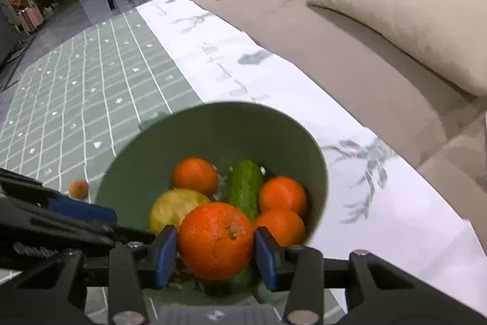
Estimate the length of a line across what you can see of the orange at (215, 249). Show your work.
Real span ≈ 3.8 cm
Opposite edges: (215, 202), (215, 280)
Span in pixels = 280 − 202 = 78 px
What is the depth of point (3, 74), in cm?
248.5
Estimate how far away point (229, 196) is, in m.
0.27
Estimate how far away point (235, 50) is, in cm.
52.0
